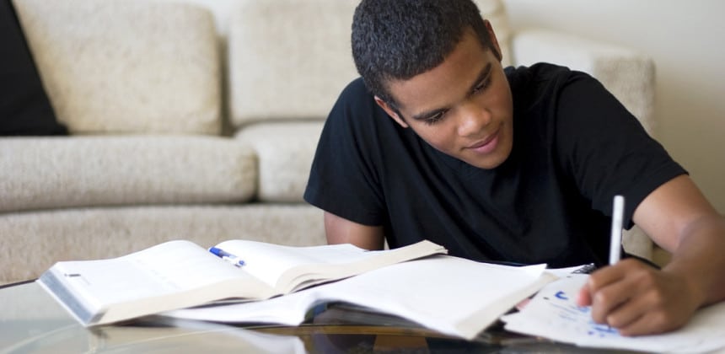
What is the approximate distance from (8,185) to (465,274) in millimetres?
1358

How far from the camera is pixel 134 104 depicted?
239 cm

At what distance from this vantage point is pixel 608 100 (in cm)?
106

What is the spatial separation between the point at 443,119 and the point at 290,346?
0.36 meters

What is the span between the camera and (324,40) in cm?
254

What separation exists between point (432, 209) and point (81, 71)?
1.52 m

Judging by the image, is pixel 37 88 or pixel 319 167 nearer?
pixel 319 167

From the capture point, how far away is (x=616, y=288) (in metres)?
0.69

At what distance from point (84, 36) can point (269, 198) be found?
0.79m

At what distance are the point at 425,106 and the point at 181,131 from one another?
1.56 meters

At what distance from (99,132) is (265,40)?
0.55m

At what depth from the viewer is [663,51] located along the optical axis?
9.39 ft

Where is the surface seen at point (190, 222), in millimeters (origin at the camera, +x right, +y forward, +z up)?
(-403, 2002, -107)

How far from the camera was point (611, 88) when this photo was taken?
2.03 meters

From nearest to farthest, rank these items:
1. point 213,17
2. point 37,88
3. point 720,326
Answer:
point 720,326
point 37,88
point 213,17

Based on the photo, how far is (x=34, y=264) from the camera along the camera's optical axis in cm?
192

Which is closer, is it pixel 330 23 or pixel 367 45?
pixel 367 45

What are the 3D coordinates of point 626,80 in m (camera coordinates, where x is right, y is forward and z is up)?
(0.63, 2.03, 0.23)

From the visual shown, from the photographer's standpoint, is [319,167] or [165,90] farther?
[165,90]

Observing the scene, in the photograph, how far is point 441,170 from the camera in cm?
119

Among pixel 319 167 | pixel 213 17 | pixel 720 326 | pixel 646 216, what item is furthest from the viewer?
pixel 213 17

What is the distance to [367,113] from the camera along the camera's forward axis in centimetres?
125

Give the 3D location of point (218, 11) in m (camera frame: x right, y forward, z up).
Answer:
(-0.46, 2.72, 0.53)
